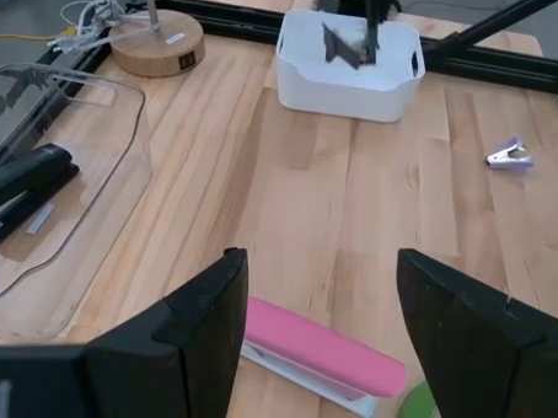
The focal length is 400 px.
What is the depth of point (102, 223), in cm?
42.8
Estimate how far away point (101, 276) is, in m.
0.39
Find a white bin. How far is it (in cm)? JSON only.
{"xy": [366, 92], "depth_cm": 52.7}
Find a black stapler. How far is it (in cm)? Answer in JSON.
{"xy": [25, 182], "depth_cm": 40.7}
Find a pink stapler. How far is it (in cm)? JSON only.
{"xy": [304, 350], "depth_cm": 29.7}
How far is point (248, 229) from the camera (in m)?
0.44
